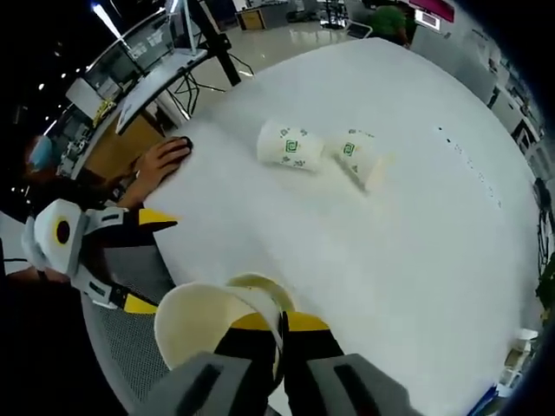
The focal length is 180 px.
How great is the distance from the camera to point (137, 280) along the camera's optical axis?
232 millimetres

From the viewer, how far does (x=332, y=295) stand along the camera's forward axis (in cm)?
21.6

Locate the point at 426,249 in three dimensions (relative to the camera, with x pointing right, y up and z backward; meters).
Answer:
(0.218, -0.039, -0.203)

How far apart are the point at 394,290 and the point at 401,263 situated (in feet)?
0.13

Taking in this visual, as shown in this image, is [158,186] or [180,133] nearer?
[158,186]

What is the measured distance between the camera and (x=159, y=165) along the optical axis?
1.001ft

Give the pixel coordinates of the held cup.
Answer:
[208, 334]

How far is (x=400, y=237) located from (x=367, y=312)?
0.11m

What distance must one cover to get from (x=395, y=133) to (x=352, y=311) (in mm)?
317

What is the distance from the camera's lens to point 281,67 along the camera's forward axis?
0.39m

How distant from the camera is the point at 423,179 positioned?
23.0cm

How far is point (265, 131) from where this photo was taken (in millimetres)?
230

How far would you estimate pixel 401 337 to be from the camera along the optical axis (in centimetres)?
17.6

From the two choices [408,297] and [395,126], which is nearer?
[408,297]

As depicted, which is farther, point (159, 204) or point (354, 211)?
point (159, 204)

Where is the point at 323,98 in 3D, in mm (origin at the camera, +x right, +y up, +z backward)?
(95, 269, -317)

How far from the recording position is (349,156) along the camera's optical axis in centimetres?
21.8

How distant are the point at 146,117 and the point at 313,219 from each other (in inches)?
80.69
